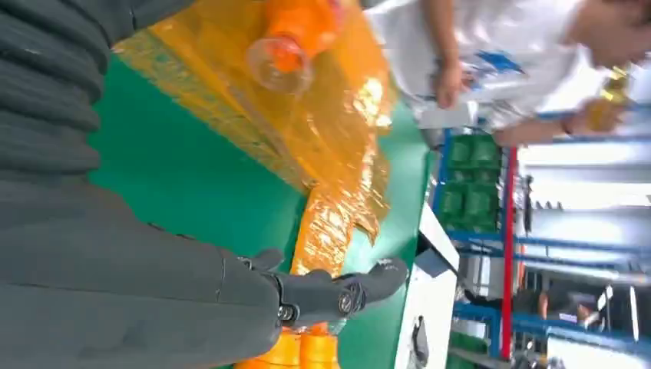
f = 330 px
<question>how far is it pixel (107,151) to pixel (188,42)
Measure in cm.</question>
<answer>I get 9.8 centimetres.</answer>
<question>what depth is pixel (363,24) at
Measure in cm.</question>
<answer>I'd estimate 44.9 centimetres.</answer>
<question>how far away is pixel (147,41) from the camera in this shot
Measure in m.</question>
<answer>Roughly 0.222 metres from the viewpoint.</answer>
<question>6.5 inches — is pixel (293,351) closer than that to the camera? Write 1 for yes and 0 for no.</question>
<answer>0</answer>
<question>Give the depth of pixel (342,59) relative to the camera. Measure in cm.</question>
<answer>I'd estimate 41.6 centimetres.</answer>
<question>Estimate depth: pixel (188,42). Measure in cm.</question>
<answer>Pixel (188,42) sits about 24.6 centimetres away.</answer>
